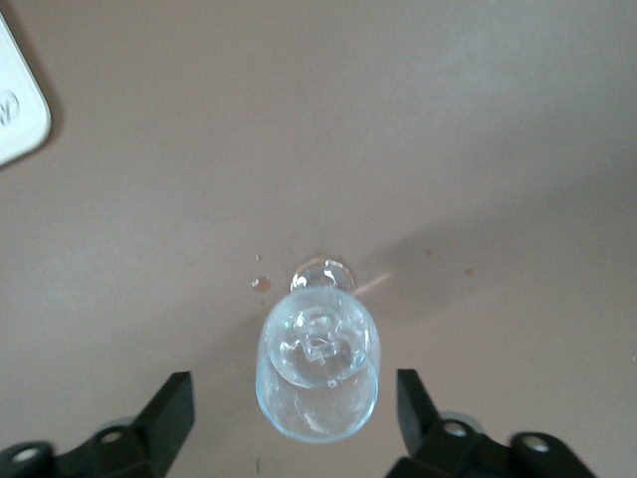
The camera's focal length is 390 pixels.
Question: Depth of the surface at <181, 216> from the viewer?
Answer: 0.387 m.

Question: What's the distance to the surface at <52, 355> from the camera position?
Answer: 0.410 m.

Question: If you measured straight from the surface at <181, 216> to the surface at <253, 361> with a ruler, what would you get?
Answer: 0.168 m.

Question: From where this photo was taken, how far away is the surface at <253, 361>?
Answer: 0.404 m.

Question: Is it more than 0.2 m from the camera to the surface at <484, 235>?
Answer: Yes.

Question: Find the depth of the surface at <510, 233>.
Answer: 0.378 m.

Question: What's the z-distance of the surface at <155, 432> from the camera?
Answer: 0.116 m.

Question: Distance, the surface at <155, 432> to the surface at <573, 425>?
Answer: 0.446 m.

